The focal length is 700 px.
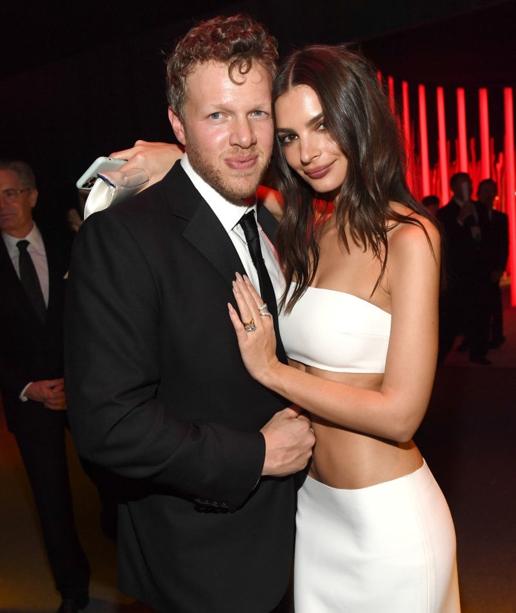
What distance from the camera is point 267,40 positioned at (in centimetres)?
181

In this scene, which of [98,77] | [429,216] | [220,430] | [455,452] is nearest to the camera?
[220,430]

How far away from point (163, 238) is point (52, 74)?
649cm

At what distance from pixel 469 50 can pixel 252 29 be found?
6873mm

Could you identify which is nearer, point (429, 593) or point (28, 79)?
point (429, 593)

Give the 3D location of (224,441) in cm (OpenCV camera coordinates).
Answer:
(-8, 31, 160)

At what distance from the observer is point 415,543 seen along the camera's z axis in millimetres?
1859

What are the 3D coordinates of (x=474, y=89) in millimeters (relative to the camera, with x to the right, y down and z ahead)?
(3602, -3612, 11570)

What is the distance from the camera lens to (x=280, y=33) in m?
6.26

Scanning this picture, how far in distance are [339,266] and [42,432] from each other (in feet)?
5.85

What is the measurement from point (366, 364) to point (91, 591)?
223cm

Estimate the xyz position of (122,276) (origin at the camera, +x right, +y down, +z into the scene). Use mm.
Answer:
(-302, -67, 1552)

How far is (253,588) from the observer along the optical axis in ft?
5.72

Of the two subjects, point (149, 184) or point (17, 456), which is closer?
point (149, 184)

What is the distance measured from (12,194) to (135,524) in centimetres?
199

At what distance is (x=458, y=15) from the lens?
214 inches

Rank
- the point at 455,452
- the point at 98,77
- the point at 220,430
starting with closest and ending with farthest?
the point at 220,430
the point at 455,452
the point at 98,77

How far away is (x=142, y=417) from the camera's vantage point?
5.05 feet

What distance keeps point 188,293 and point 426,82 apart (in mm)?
9828

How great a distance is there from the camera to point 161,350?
5.38 feet

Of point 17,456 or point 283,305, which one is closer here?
point 283,305

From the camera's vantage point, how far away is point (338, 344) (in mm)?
1894

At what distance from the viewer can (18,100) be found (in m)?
7.65
